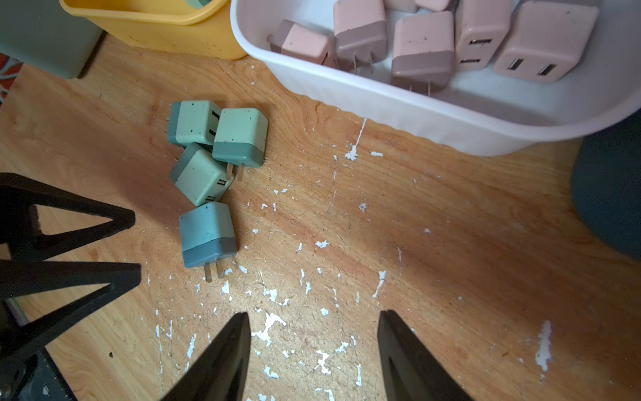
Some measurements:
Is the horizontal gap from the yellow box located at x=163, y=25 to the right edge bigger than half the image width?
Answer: yes
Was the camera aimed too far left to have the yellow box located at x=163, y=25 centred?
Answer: no
